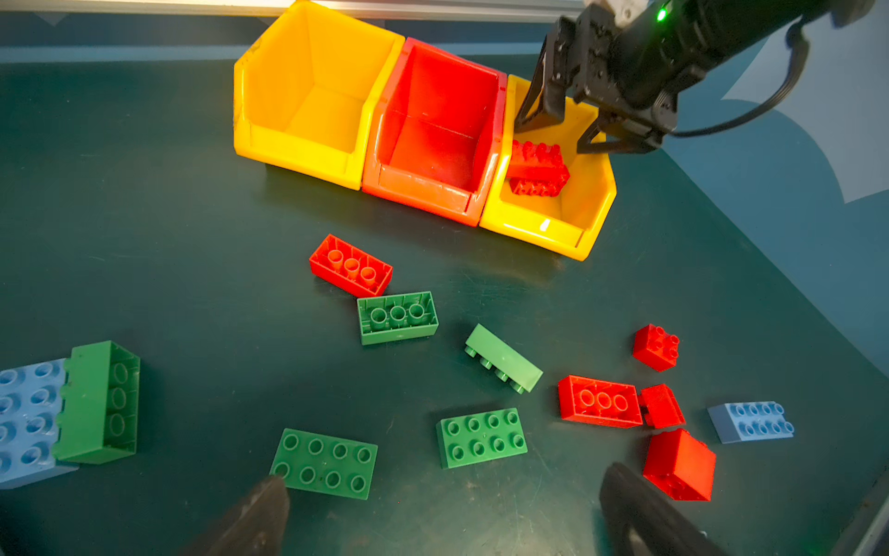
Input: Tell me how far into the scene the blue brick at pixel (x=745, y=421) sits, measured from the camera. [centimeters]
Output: 29.7 cm
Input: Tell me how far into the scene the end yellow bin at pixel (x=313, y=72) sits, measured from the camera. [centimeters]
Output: 37.1 cm
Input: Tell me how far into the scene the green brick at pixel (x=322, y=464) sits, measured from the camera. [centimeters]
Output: 20.2 cm
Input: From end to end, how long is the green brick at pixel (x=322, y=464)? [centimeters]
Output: 6.3 cm
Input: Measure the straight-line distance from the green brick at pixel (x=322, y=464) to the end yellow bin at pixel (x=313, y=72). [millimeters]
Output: 400 mm
